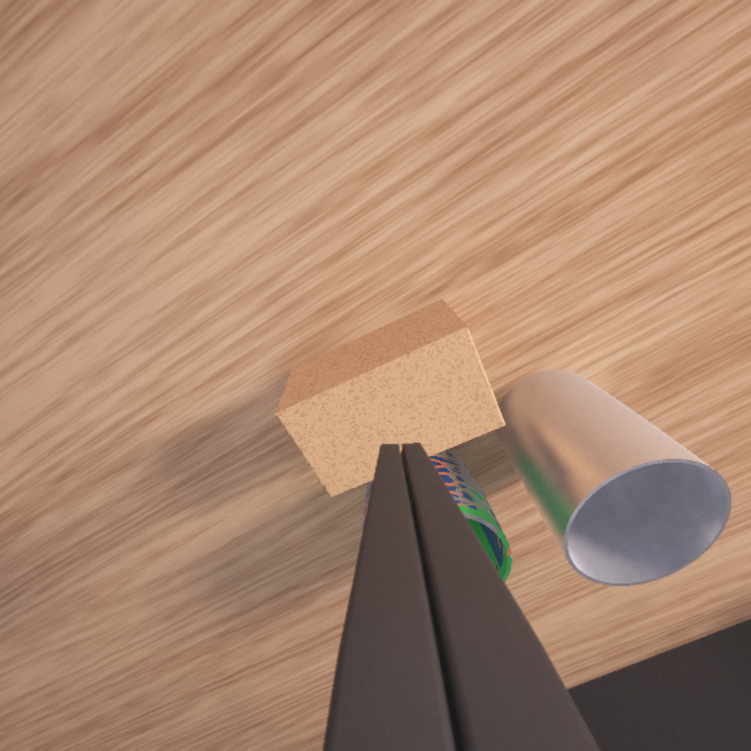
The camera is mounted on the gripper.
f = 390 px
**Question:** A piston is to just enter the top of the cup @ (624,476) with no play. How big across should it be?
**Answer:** Approximately 0.050 meters.

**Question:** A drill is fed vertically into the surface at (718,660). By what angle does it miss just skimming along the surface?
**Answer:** Approximately 0°.

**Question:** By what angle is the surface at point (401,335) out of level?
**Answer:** Approximately 90°.

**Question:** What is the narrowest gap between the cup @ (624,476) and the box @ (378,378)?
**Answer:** Approximately 0.016 meters.

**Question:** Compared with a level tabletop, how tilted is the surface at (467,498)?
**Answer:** Approximately 88°.

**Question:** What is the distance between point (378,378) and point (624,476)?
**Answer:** Approximately 0.117 meters.

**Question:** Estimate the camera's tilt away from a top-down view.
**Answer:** Approximately 24°.

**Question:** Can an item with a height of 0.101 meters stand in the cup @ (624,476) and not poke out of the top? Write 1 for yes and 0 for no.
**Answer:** 0

